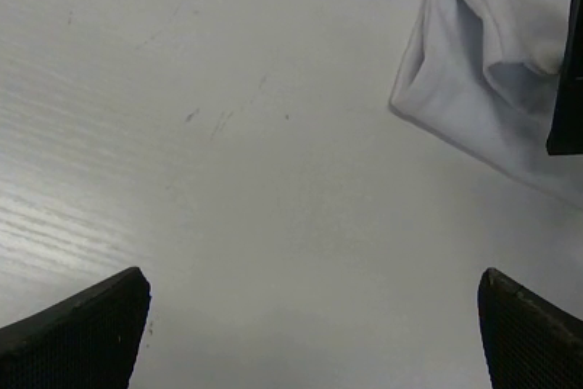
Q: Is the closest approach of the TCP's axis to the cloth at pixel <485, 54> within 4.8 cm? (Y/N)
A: N.
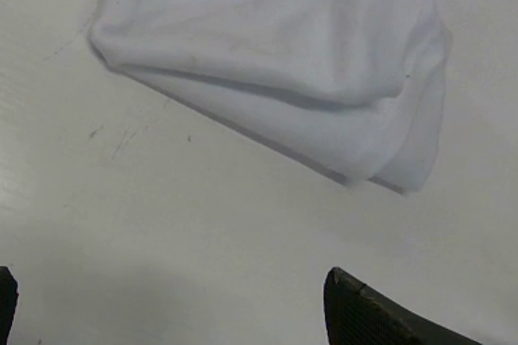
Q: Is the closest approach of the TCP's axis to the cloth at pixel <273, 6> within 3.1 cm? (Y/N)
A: N.
